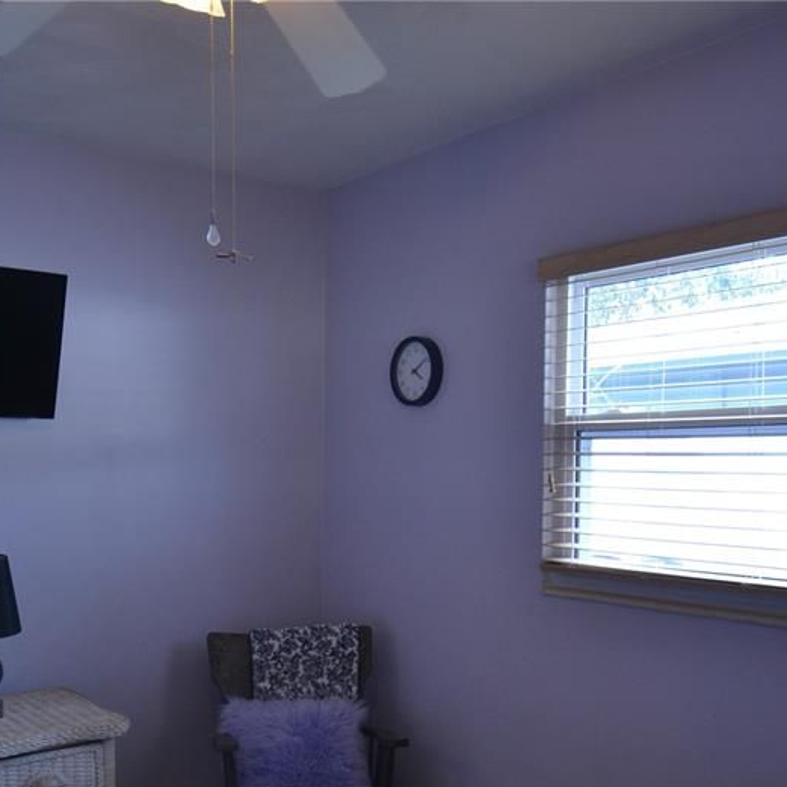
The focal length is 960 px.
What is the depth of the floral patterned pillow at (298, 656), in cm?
344.9
